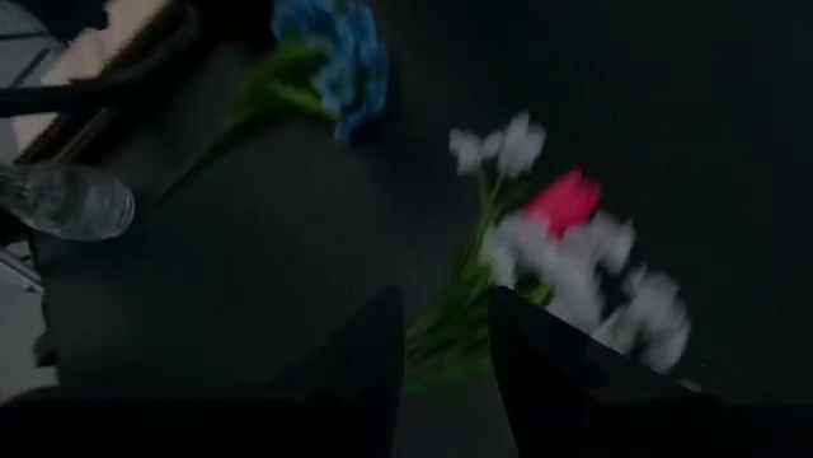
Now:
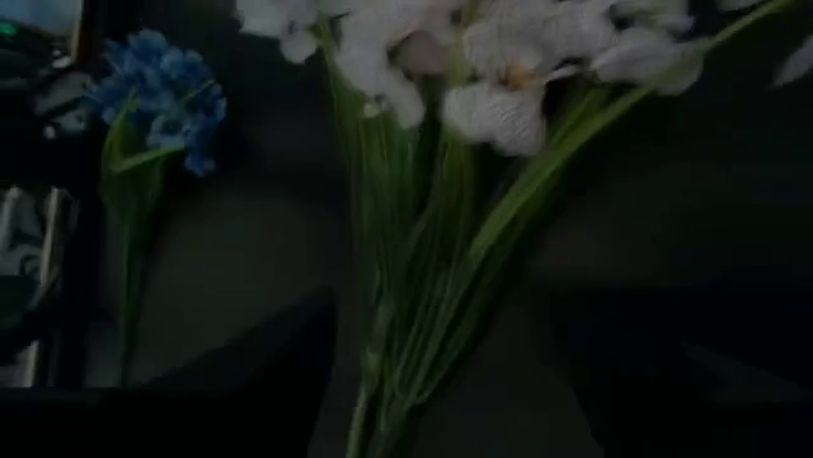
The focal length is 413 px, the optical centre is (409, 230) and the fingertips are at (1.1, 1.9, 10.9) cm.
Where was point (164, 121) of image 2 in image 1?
[335, 79]
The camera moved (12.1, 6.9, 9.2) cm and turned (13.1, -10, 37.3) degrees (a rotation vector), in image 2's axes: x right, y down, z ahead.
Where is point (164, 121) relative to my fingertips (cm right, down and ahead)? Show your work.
Match in image 1: (335, 79)
Lens distortion: small
With the camera's turn undone = (335, 79) rotated by (-13.1, 10, -37.3) degrees = (363, 224)
Disparity in x = 363 - 164 = 199 px
Pixels from centre = 363 - 409 = -46 px
Depth = (focal length * move right - pixels from centre * move ahead) / disparity = (413 * 12.1 - (-46) * 9.2) / 199 = (4997.3 - (-423.2)) / 199 = 5420.5 / 199 = 27.2 cm
Right of the camera ≈ -16.3 cm
Down from the camera ≈ -7.3 cm
From the fingertips = (right, down, depth) - fingertips = (-16.3, -7.3, 27.2) - (1.1, 1.9, 10.9) = (-17.4, -9.2, 16.3) cm
If I closed now, would that point be between the fingertips? no
